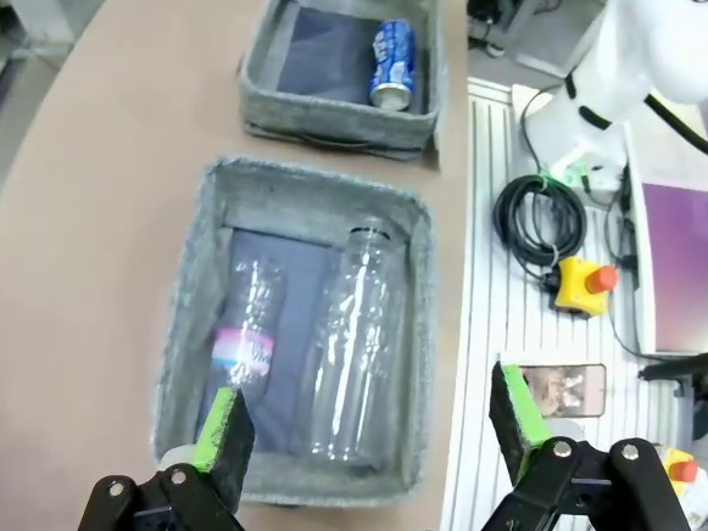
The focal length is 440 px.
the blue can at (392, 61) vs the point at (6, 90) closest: the blue can at (392, 61)
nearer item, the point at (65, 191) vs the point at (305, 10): the point at (65, 191)
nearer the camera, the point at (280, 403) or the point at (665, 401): the point at (280, 403)
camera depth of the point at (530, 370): 0.568 metres
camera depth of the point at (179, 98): 0.514 metres
